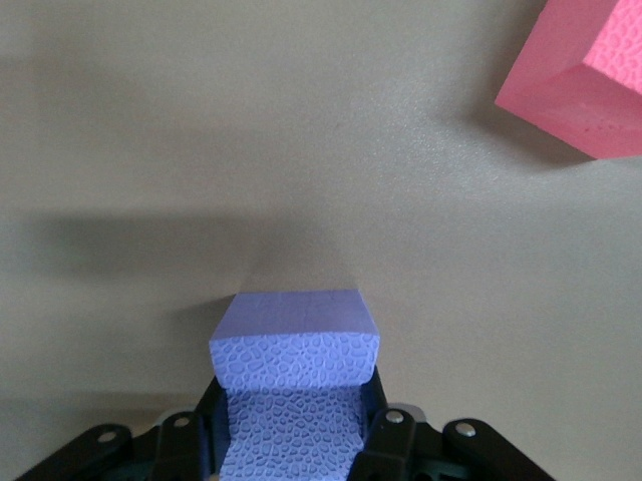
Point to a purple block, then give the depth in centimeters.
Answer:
[293, 372], 13.3 centimeters

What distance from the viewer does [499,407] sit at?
0.667 feet

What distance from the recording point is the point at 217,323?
0.628 ft

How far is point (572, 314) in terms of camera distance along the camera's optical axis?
197mm

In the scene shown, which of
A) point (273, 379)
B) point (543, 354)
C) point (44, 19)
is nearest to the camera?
point (273, 379)

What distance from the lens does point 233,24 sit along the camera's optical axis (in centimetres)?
17.2

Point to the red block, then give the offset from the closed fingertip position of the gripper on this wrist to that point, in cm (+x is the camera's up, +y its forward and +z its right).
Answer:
(587, 84), offset (11.4, -3.3, 10.1)

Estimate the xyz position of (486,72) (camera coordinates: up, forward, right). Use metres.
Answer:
(0.079, 0.178, 0.075)

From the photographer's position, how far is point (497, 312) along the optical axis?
0.196 m

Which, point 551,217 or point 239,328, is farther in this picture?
point 551,217

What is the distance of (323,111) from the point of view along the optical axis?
0.179 metres

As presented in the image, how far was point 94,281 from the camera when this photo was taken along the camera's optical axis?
0.612 feet

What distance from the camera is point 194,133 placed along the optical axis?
178 mm

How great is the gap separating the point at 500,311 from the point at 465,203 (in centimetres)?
5.8

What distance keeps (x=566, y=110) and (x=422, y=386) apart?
0.469 feet

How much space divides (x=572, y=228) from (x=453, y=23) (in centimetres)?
11.4

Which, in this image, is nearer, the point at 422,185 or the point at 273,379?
the point at 273,379

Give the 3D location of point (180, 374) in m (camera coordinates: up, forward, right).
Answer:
(-0.067, 0.195, -0.072)

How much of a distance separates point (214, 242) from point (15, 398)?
130 millimetres
